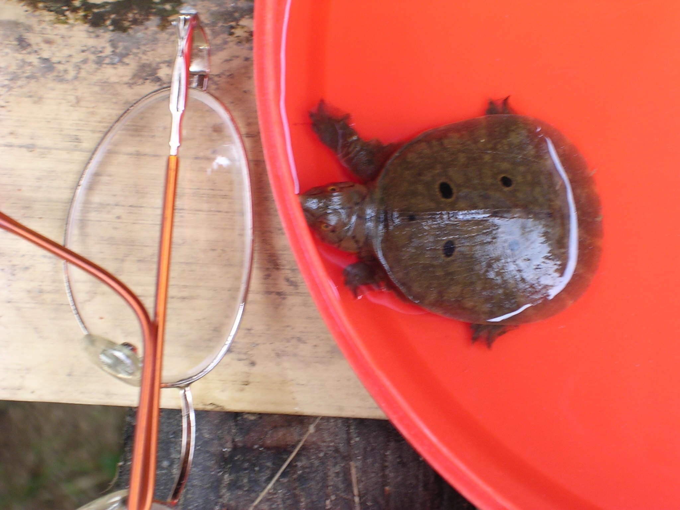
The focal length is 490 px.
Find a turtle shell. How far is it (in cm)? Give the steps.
Location: (489, 220)
Opposite edges: (377, 208), (601, 232)
Size in pixels = √((601 − 377)² + (232 − 208)²) = 225 px
Physical size ≈ 4.0 cm
Depth = focal length × physical size ÷ size in pixels = 490 × 4.0 ÷ 225 = 8.7 cm
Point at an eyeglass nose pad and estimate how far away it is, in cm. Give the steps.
Location: (114, 358)
Opposite edges: (83, 336), (140, 376)
Size in pixels = √((140 − 83)² + (376 − 336)²) = 70 px
Physical size ≈ 1.1 cm
Depth = focal length × physical size ÷ size in pixels = 490 × 1.1 ÷ 70 = 7.7 cm
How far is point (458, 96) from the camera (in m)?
0.096
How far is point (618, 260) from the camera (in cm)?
9.8
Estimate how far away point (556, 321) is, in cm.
9.4
